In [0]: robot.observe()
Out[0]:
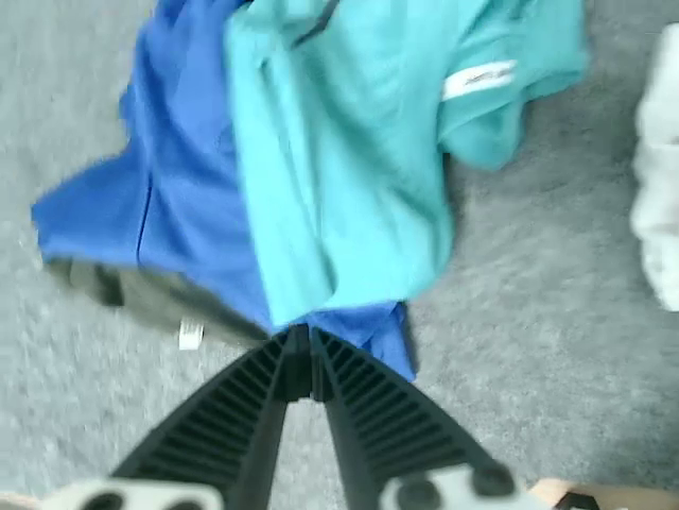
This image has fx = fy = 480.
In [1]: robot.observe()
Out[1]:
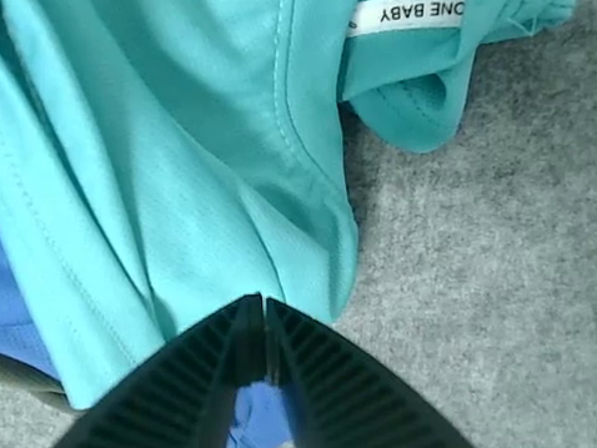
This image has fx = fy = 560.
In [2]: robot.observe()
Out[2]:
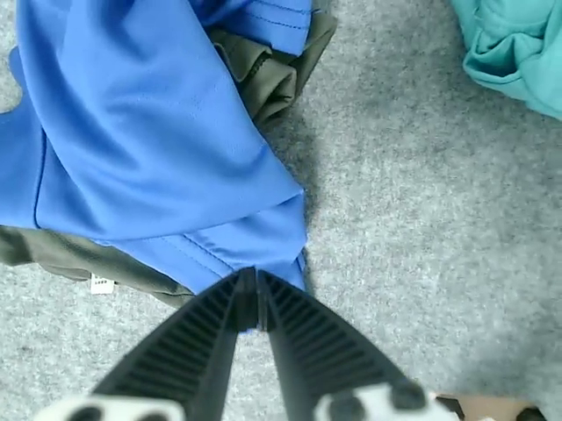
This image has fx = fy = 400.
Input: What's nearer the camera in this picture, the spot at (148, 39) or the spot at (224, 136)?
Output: spot at (148, 39)
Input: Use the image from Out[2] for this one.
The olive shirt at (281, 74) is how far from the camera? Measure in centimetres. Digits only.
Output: 18.9
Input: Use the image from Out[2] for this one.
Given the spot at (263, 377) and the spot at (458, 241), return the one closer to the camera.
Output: spot at (458, 241)
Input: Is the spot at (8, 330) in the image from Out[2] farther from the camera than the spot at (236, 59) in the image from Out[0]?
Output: Yes
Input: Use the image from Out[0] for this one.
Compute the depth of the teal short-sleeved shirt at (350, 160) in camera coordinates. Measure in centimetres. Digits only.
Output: 20.0
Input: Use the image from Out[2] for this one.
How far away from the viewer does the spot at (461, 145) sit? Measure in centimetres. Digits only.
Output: 21.9
